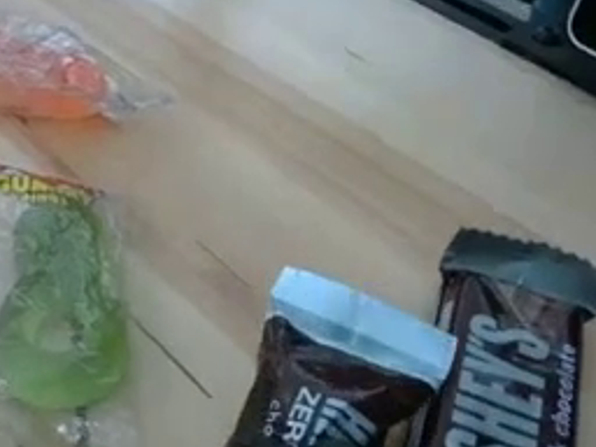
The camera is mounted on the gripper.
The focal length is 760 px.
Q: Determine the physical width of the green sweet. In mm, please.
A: 22
